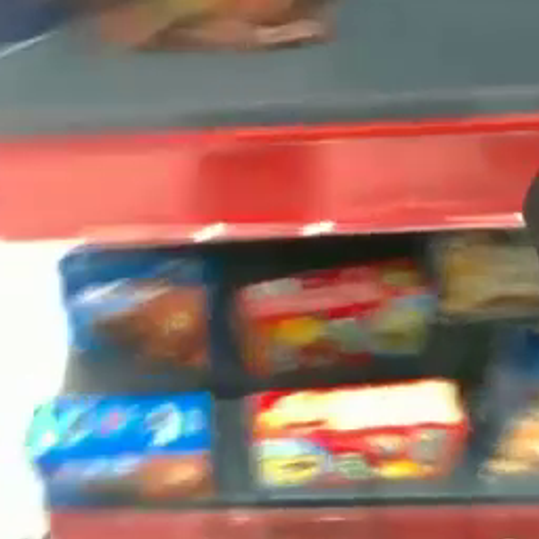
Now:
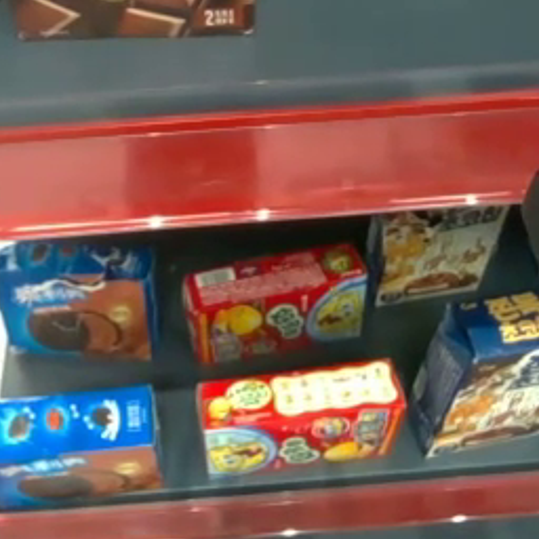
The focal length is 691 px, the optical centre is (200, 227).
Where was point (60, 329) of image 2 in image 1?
[121, 332]
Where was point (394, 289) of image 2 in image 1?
[460, 308]
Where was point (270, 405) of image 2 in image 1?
[326, 418]
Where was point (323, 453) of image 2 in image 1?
[379, 471]
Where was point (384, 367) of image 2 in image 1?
[442, 386]
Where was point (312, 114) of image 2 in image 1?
[387, 125]
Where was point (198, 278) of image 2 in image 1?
[258, 289]
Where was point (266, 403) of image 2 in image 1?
[321, 416]
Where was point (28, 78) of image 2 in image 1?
[112, 84]
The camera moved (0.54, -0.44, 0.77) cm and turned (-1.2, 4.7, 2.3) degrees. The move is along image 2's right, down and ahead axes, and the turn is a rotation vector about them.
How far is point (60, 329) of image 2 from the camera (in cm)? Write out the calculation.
In image 1: (121, 332)
Lens distortion: small
Corrected for the turn = (121, 332) rotated by (1.2, -4.7, -2.3) degrees = (67, 323)
Disparity in x = 67 − 60 = 7 px, too small to triangulate
Estimated depth ≈ 57.5 cm
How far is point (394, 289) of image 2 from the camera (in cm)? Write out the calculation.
In image 1: (460, 308)
Lens distortion: small
Corrected for the turn = (460, 308) rotated by (1.2, -4.7, -2.3) degrees = (399, 282)
Disparity in y = 282 − 289 = -7 px, too small to triangulate
Estimated depth ≈ 59.6 cm
